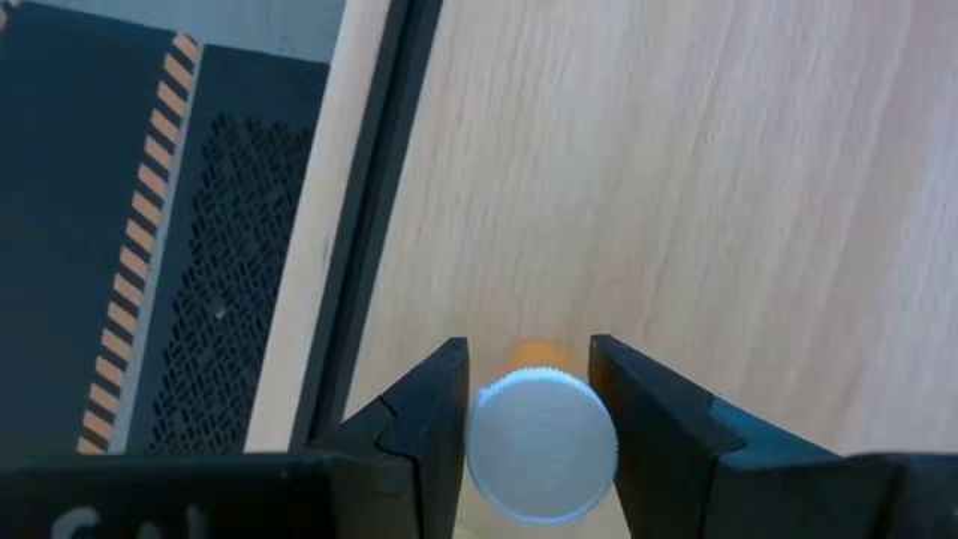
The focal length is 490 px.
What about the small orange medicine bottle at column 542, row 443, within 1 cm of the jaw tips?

no

